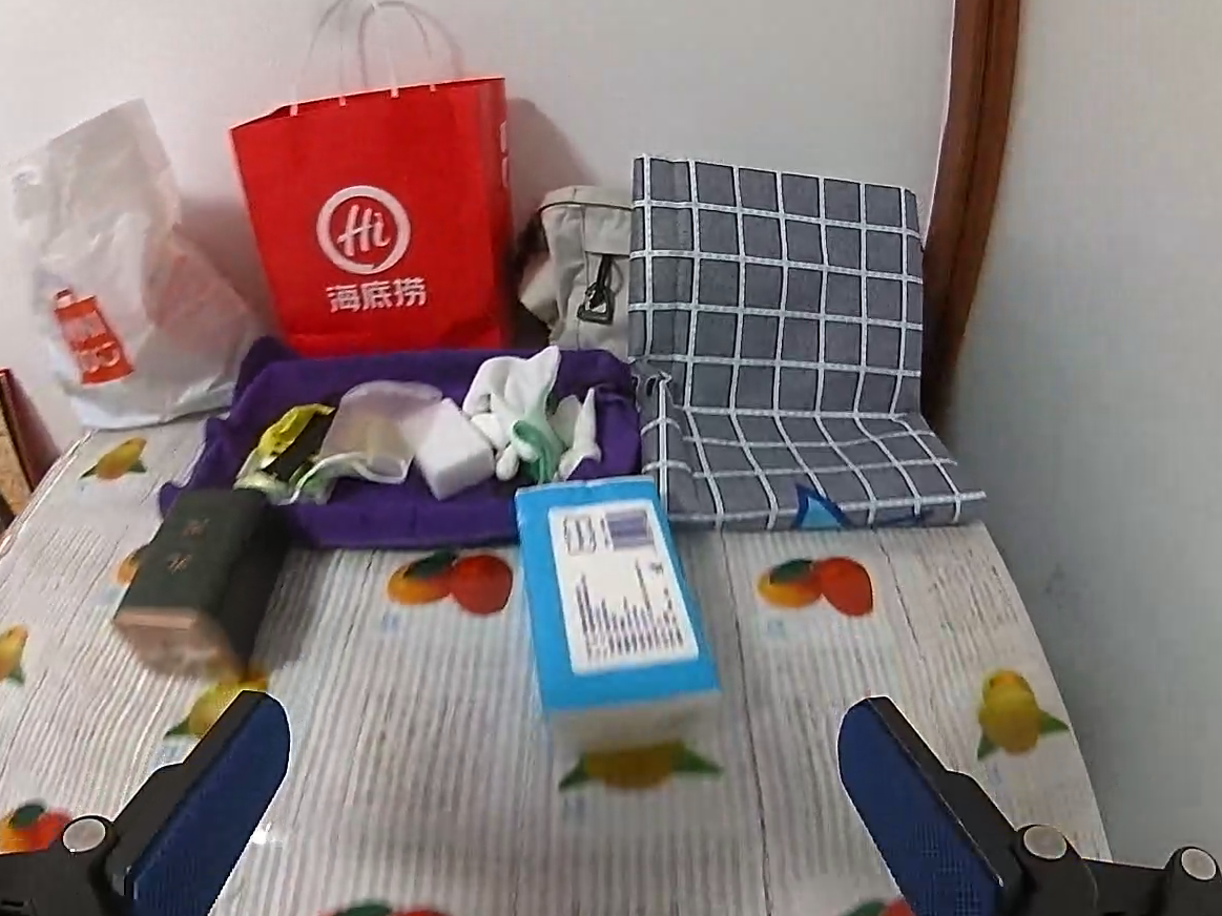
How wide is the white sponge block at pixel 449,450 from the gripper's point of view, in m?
around 0.054 m
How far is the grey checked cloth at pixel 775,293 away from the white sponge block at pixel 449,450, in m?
around 0.293 m
